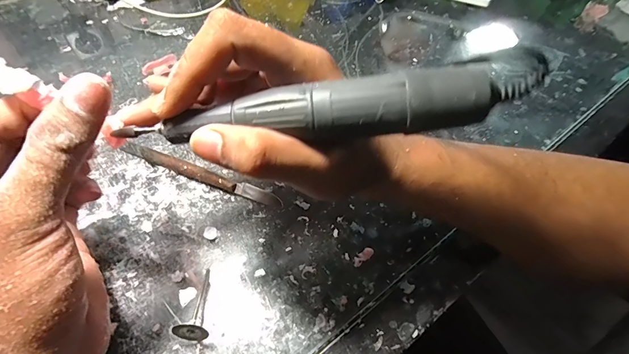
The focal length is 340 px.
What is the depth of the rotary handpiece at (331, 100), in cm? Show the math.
Opposite edges: (113, 136), (549, 67)
Real size ≈ 19.4 cm
Apparent size = √((549 - 113)² + (136 - 67)²) = 441 px
Distance from the camera = focal length · real size / apparent size = 340 · 19.4 / 441 = 15.0 cm
